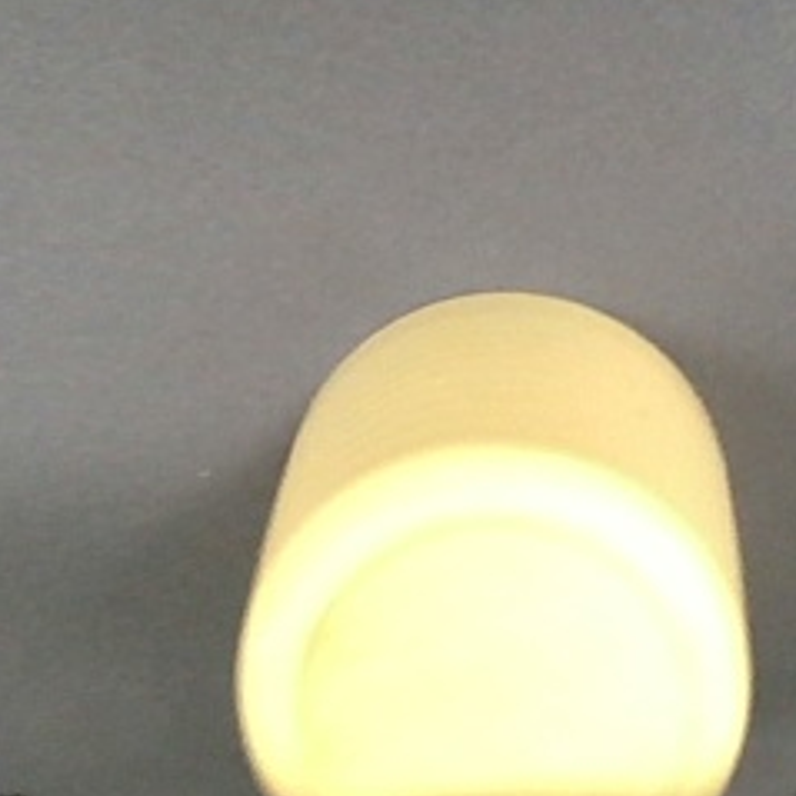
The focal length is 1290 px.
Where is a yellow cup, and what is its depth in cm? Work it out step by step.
Pixel: (497, 637)
Opposite edges: (244, 611), (744, 611)
Size in the image = 744 - 244 = 500 px
True size ≈ 5.7 cm
Depth = focal length × true size / size in the image = 1290 × 5.7 / 500 = 14.7 cm
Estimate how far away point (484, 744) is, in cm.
14.0
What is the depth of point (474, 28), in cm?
20.9
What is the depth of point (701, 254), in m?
0.21
